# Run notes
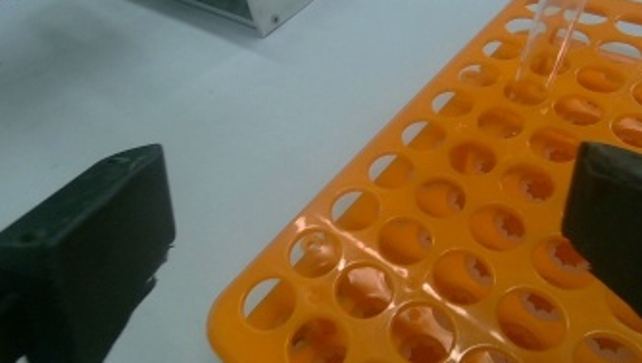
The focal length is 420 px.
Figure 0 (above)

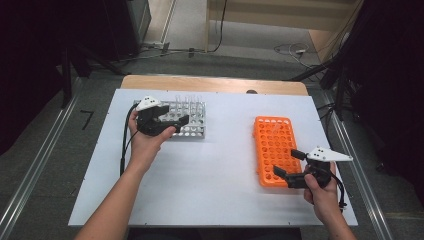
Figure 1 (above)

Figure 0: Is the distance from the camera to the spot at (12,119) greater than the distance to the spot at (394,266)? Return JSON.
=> {"answer": true}
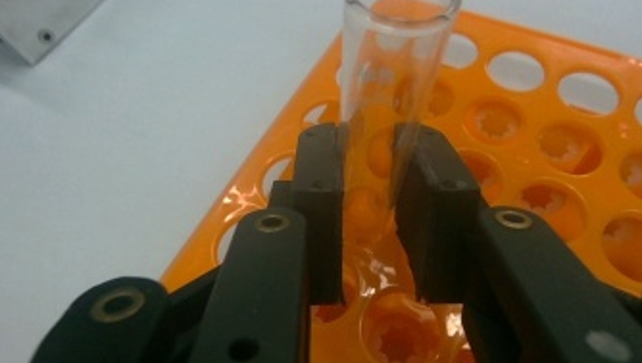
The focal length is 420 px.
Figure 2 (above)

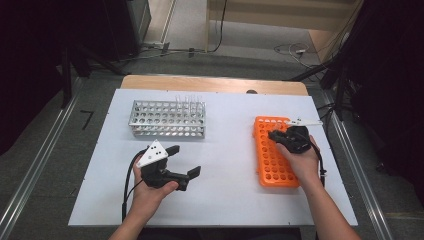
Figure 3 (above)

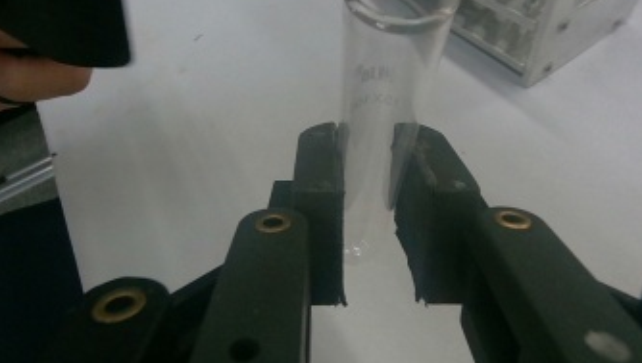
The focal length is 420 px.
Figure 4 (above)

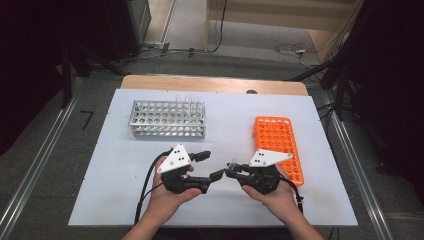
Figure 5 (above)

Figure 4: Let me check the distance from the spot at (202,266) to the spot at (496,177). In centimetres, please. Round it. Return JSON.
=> {"answer_cm": 16}
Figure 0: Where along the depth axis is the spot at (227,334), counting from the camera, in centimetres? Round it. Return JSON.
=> {"answer_cm": 14}
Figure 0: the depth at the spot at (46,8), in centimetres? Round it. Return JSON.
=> {"answer_cm": 44}
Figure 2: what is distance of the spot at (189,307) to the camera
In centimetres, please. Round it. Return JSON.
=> {"answer_cm": 7}
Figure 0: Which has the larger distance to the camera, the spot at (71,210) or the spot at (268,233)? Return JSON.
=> {"answer": "spot at (268,233)"}
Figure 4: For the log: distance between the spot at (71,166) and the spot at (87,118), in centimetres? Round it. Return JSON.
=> {"answer_cm": 4}
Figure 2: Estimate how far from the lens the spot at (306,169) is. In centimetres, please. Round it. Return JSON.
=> {"answer_cm": 9}
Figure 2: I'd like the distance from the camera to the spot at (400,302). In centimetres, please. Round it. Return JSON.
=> {"answer_cm": 10}
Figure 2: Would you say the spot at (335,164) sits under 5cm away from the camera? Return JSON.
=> {"answer": false}
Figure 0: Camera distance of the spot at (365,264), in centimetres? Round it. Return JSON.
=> {"answer_cm": 14}
